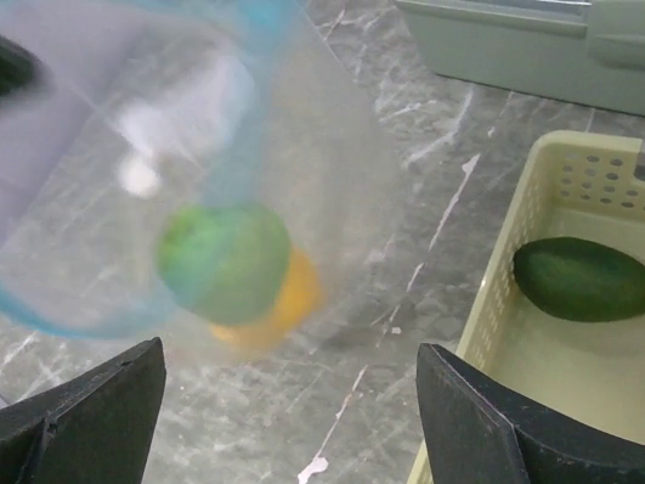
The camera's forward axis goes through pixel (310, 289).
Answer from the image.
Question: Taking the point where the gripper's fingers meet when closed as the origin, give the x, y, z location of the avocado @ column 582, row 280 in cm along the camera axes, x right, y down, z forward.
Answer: [18.5, -2.5, 19.7]

